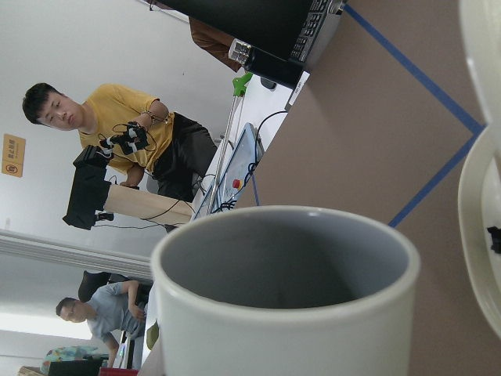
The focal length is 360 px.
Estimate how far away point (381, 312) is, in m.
0.10
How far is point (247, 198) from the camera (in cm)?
85.4
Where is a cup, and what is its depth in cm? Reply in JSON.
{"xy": [268, 290], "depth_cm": 16.0}
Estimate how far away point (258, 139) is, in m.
1.18
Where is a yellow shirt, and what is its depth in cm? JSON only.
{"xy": [115, 103], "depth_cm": 194.9}
